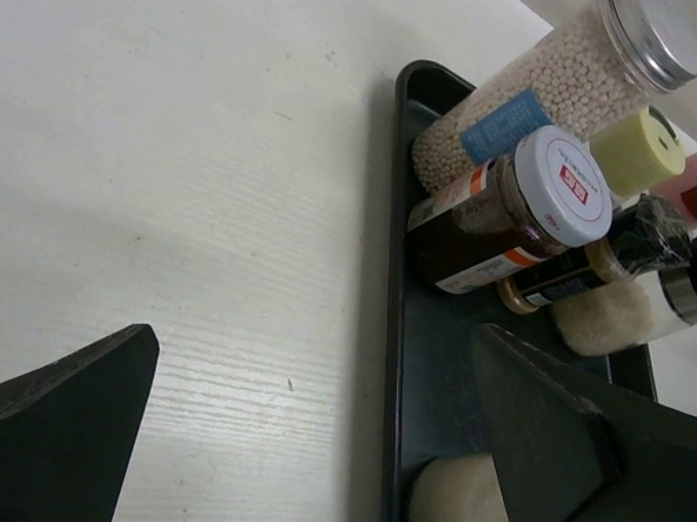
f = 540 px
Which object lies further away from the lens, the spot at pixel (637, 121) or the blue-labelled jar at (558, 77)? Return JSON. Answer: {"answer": "spot at pixel (637, 121)"}
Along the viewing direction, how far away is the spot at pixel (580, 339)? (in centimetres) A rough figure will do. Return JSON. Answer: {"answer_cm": 37}
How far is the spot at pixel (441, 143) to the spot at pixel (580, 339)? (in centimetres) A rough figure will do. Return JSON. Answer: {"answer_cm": 17}
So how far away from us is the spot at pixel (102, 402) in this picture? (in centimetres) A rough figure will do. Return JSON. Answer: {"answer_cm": 12}
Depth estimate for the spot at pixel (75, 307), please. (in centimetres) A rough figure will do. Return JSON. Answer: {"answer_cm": 20}
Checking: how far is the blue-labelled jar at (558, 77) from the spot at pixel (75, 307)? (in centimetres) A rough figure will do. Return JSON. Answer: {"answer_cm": 24}
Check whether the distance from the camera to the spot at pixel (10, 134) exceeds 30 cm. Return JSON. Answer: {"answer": false}
